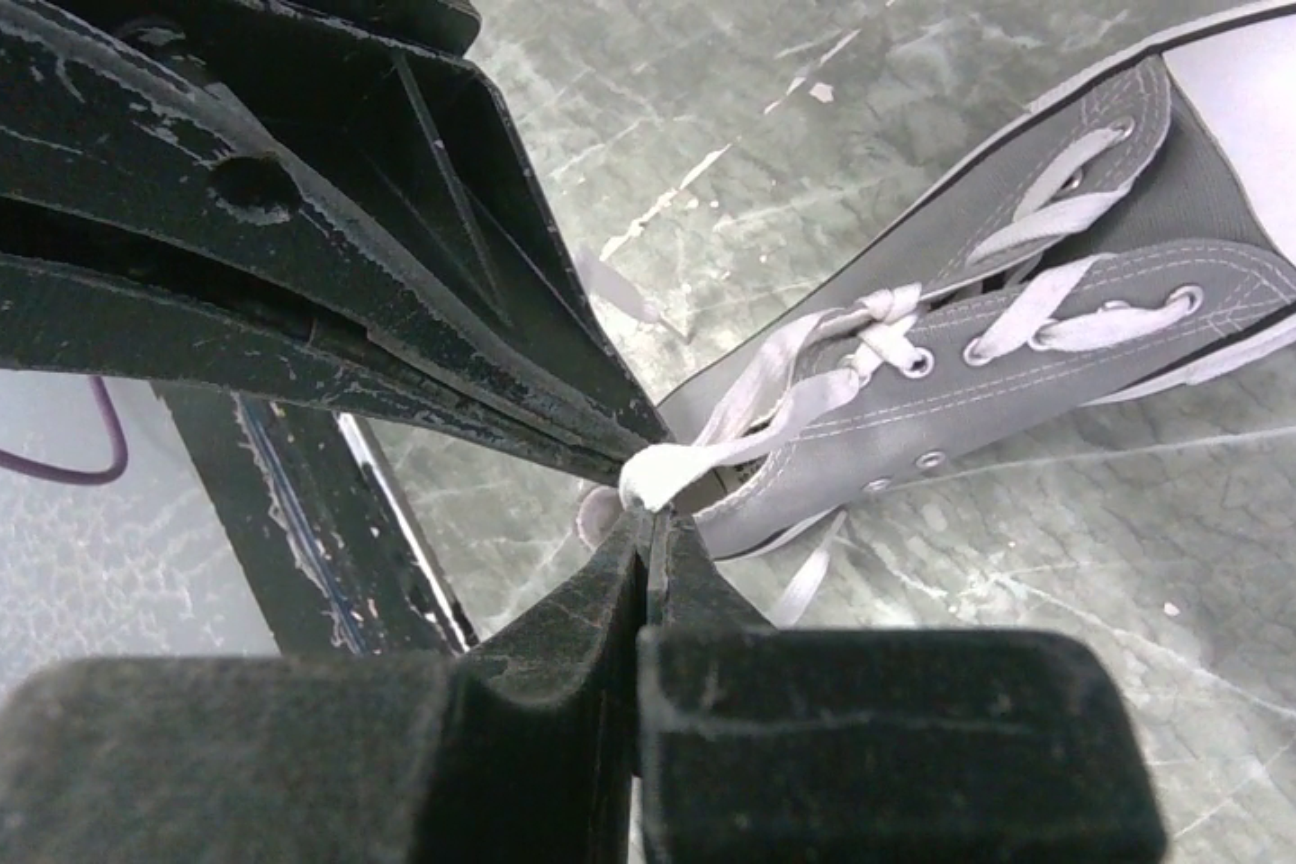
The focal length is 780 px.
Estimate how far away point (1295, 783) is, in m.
0.223
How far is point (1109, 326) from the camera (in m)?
0.191
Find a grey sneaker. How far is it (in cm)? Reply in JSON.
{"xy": [1199, 202], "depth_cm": 18.6}
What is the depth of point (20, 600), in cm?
53.3
